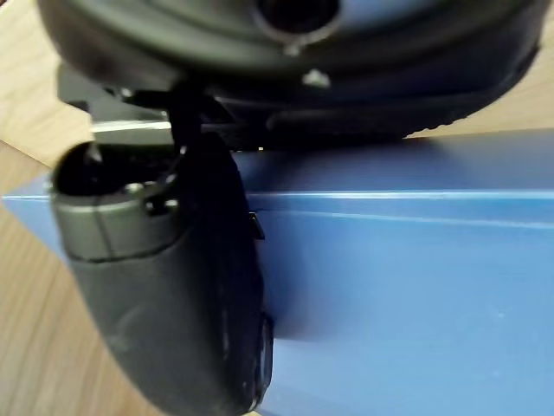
From the lens, the blue folder at (415,287) is about 3 inches away.
Relative to the camera, the point at (38,226) sits at a depth of 5 inches.
The distance from the camera to the point at (288,356) is 5 inches.
The point at (327,126) appears at a camera distance of 3 inches.
